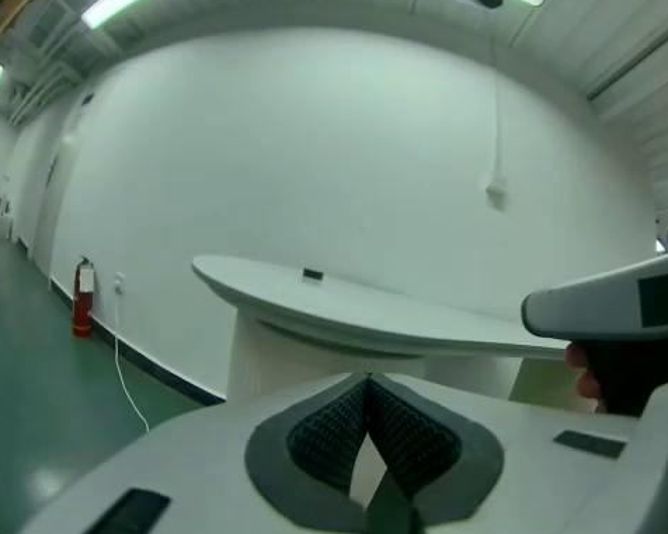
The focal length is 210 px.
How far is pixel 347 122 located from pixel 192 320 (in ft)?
3.723

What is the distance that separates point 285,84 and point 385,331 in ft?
4.136

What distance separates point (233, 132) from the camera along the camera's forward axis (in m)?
0.911

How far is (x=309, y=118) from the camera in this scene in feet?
2.863

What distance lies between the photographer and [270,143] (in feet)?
2.908

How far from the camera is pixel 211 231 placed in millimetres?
898

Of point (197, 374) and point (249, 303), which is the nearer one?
point (249, 303)

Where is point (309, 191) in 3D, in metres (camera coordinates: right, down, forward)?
(-0.106, -0.313, 0.857)

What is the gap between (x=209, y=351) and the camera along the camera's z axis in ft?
2.885

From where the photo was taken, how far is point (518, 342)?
0.227 meters

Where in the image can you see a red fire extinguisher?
[82,300]

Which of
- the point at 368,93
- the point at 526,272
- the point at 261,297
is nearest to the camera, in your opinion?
the point at 261,297

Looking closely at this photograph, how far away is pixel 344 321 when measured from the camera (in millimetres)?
176

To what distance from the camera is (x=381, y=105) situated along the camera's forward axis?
0.842 meters

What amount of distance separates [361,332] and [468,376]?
0.897 m

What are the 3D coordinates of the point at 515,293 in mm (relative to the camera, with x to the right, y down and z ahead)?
(812, 120, 744)

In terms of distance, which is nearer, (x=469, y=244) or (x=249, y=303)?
(x=249, y=303)

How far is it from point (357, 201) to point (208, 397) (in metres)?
1.132
